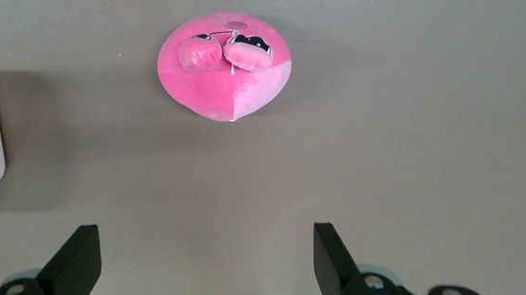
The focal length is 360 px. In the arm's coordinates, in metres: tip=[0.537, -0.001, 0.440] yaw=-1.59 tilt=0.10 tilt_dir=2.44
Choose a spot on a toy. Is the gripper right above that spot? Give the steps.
Toy: at (226, 68)
Spot straight below the gripper: (234, 100)
Gap right in the image: about -0.008 m
Gap up in the image: about 0.043 m
Image right, in the arm's axes = (cos(yaw), sin(yaw)) = (cos(-1.59), sin(-1.59)) = (-0.019, -1.000)
Image up, in the arm's axes = (-sin(yaw), cos(yaw)) = (1.000, -0.019)
Move = gap right * image right + gap up * image up = -0.008 * (-0.019, -1.000) + 0.043 * (1.000, -0.019) = (0.043, 0.007) m
Goal = tip + move = (0.537, -0.001) + (0.043, 0.007) = (0.580, 0.006) m
Distance to move = sqrt(0.043^2 + 0.007^2) = 0.044 m
Lined up (within 0.02 m)? 0.044 >= 0.02, so no
